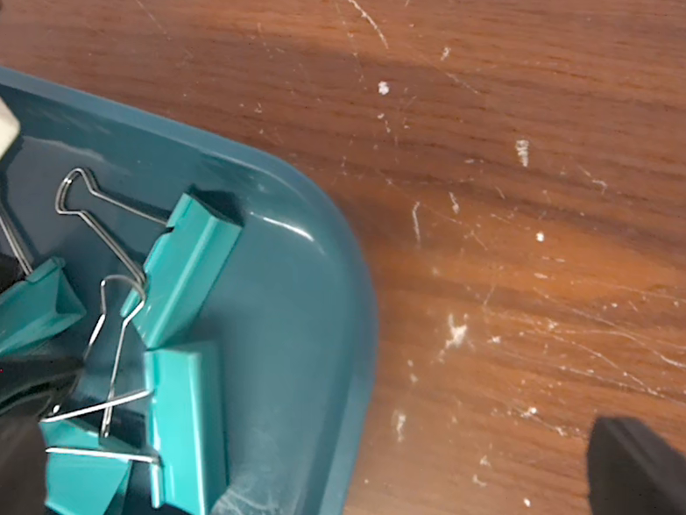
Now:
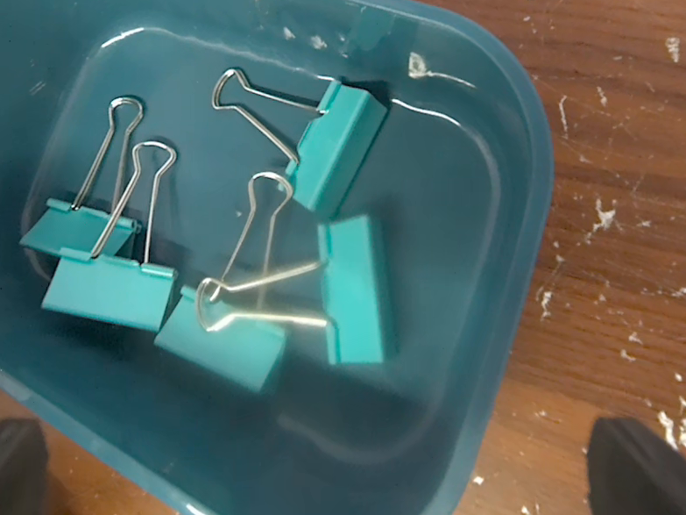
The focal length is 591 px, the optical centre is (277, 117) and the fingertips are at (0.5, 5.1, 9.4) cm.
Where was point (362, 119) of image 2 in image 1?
[212, 240]
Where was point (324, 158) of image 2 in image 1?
[172, 280]
